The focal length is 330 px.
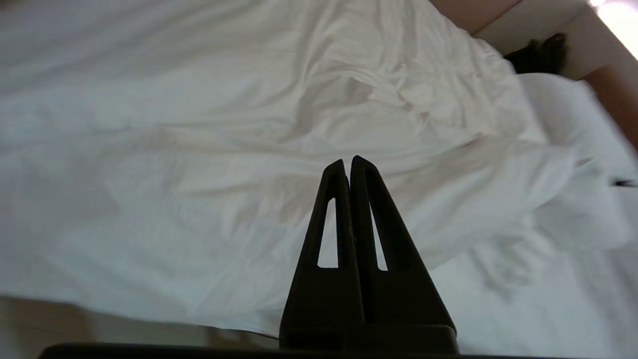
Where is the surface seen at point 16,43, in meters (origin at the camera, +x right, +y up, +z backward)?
(-0.381, 0.174, -0.402)

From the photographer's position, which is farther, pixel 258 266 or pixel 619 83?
pixel 619 83

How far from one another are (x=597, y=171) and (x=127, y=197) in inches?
45.75

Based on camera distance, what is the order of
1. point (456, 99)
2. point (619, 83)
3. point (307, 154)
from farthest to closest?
point (619, 83), point (456, 99), point (307, 154)

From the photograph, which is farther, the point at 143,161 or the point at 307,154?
the point at 307,154

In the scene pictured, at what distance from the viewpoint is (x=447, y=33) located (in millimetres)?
1600

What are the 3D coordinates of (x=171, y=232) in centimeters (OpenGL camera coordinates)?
(-18.6, -6.2, -40.1)

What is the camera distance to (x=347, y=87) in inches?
28.15

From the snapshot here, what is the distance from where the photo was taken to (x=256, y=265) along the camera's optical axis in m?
0.453

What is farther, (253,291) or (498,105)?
(498,105)

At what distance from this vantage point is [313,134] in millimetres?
594

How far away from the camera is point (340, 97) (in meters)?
0.686

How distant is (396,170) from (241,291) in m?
0.378

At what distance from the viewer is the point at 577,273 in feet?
3.818

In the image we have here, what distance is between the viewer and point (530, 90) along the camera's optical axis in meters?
1.718

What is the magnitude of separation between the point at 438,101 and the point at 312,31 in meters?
0.542

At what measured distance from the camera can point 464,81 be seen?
1.382m

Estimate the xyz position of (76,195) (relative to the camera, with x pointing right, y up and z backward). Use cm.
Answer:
(-27.9, -1.5, -36.5)

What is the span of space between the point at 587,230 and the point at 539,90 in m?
1.035

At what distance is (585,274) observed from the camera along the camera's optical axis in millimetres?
1182

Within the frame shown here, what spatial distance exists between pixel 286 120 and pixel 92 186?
0.313m

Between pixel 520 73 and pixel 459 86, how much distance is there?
102.6cm

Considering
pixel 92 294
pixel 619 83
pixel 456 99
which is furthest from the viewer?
pixel 619 83
